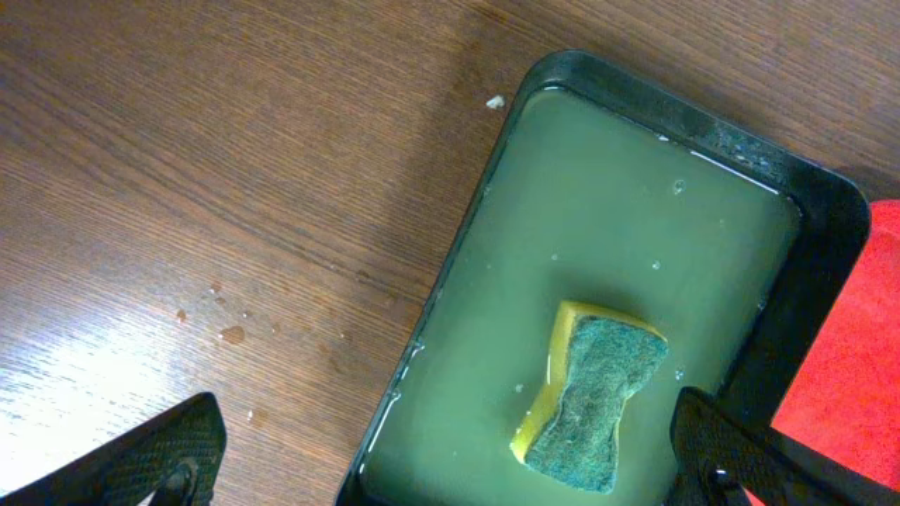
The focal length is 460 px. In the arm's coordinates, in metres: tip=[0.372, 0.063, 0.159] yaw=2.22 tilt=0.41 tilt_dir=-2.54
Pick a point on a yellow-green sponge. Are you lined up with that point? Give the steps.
Yellow-green sponge: at (608, 349)
Spot straight below the gripper: (444, 299)
Gap right in the picture ~ 0.086 m
Gap up in the picture ~ -0.022 m
Picture right, in the arm's axes = (cos(yaw), sin(yaw)) = (cos(2.22), sin(2.22)) = (-0.605, 0.797)
Picture up, in the arm's axes = (-sin(yaw), cos(yaw)) = (-0.797, -0.605)
Move = gap right * picture right + gap up * picture up = 0.086 * (-0.605, 0.797) + (-0.022) * (-0.797, -0.605) = (-0.034, 0.082) m
New position = tip + move = (0.372, 0.063) + (-0.034, 0.082) = (0.338, 0.145) m
Distance to move = sqrt((-0.034)**2 + 0.082**2) = 0.089 m
Lined up (within 0.02 m)? 0.089 >= 0.02, so no
